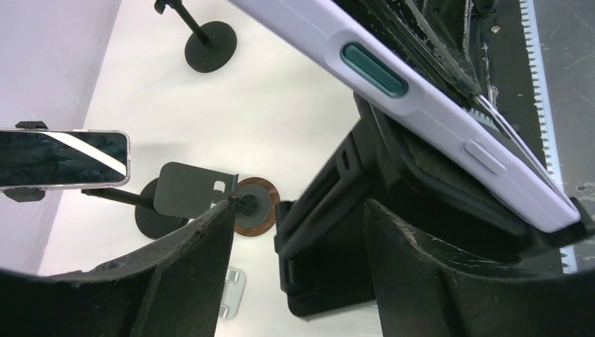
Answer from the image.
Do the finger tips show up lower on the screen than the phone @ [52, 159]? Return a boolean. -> true
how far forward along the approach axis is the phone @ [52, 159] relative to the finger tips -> 5.9 inches
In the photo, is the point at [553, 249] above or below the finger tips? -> below
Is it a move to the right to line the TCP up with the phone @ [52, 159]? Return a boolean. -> false
